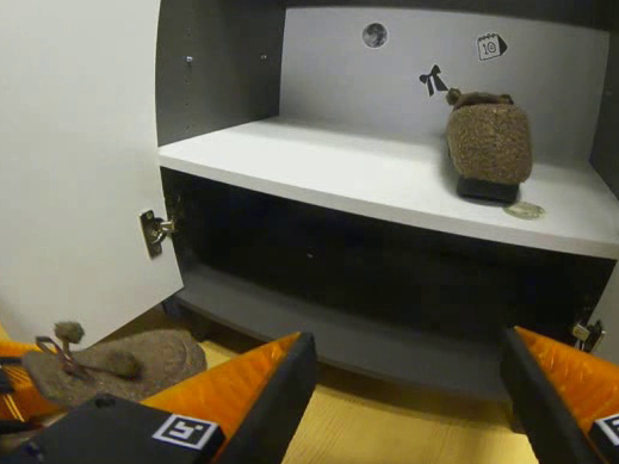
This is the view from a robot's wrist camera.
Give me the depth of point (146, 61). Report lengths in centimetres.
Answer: Approximately 34.1 cm.
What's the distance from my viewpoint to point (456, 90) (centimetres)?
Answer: I'd say 45.4 cm.
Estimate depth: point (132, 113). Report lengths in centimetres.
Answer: 35.4 cm, roughly.
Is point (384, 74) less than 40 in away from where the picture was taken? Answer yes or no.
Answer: Yes.
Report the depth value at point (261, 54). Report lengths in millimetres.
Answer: It's about 523 mm away.
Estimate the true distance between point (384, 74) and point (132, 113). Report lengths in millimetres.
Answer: About 357 mm.
